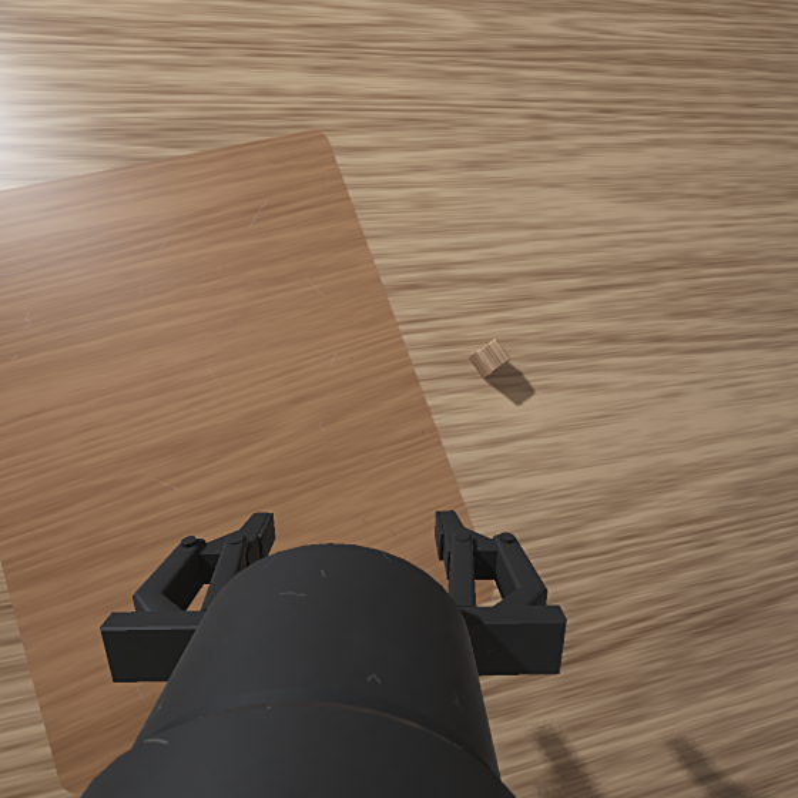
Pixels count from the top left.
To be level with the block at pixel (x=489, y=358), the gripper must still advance 0.14 m.
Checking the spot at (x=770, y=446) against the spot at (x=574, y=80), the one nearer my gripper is the spot at (x=770, y=446).
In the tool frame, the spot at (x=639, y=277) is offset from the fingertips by 0.21 m to the right, 0.09 m up and 0.20 m forward.
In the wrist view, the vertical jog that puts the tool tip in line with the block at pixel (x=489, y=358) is 0.04 m up.
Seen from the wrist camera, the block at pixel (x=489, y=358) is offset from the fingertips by 0.08 m to the right.
